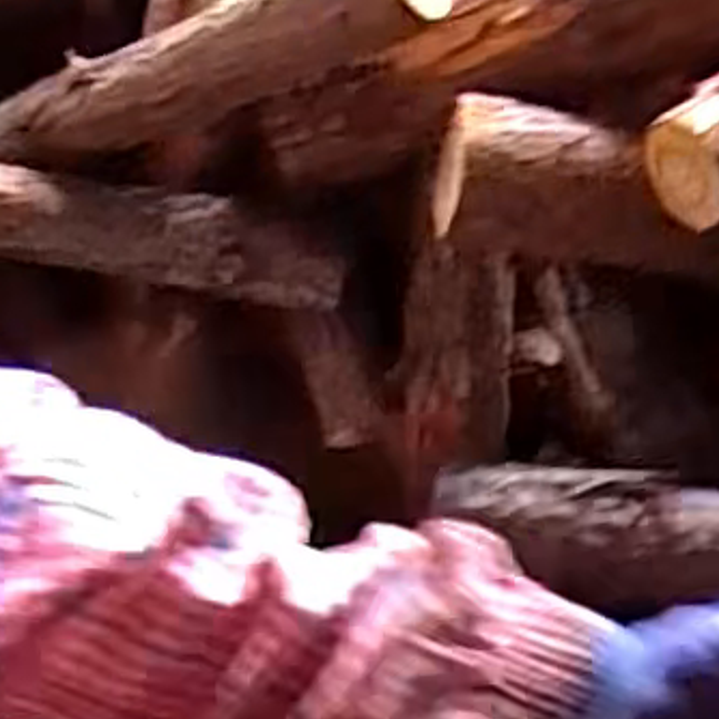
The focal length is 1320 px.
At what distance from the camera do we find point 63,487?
0.36m

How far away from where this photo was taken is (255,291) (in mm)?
1273

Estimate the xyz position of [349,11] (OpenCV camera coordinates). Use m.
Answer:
(-0.008, -0.265, 1.046)

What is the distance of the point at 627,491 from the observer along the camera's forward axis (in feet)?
3.39

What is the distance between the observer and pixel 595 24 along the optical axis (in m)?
1.15

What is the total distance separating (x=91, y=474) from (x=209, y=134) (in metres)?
0.88

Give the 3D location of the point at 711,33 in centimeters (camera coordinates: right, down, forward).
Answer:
(29.8, -27.4, 115.6)

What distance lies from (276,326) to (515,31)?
0.37m

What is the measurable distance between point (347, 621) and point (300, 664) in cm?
1.9

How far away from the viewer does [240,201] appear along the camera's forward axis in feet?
4.18

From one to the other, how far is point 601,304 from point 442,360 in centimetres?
19.7

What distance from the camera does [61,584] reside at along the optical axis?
343 mm

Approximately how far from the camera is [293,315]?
4.352 feet

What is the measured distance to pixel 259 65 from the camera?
111.9 cm

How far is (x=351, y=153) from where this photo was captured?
1.21 m

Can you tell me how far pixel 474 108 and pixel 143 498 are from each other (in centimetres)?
82.0

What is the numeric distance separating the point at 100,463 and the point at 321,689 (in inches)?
3.49

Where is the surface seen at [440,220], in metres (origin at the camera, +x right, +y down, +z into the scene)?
(0.068, -0.116, 1.135)
